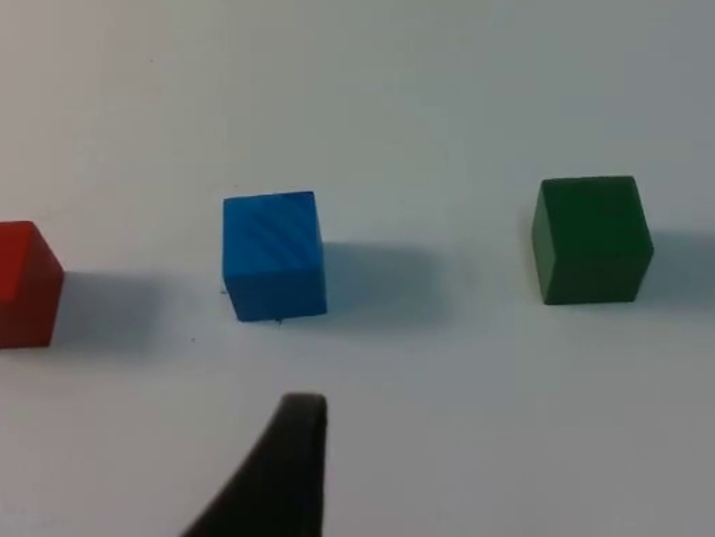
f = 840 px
gripper aperture needed for the blue cube at [273, 256] in cm?
5.1
How wide does the hand have to open to take the green cube at [590, 239] in cm?
6.5
From this vantage point, how far off is the green cube at [590, 239] in cm?
42.3
